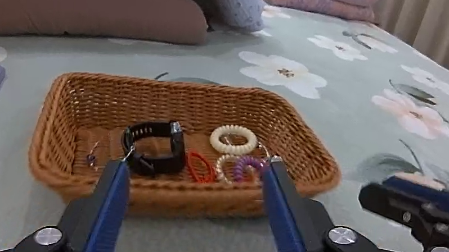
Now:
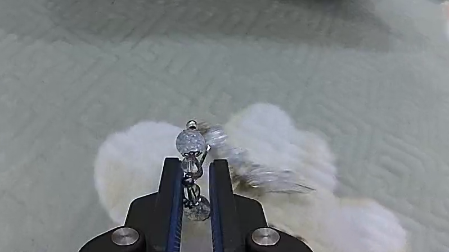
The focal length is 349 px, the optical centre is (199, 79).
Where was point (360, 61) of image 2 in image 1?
out of view
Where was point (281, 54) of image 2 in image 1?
out of view
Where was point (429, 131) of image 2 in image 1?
out of view
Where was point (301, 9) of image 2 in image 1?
[258, 234]
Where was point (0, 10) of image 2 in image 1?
hidden
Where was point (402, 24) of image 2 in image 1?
[343, 223]
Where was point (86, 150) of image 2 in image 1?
out of view
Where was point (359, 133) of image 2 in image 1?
out of view
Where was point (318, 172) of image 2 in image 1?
out of view
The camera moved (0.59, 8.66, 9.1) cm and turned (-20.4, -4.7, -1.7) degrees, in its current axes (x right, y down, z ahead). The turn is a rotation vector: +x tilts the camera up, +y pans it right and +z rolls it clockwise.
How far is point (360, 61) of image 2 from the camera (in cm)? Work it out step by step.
In image 1: out of view, so can't triangulate
Depth ~ 21.5 cm
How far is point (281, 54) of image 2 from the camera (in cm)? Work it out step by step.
In image 1: out of view, so can't triangulate
Depth ~ 20.4 cm
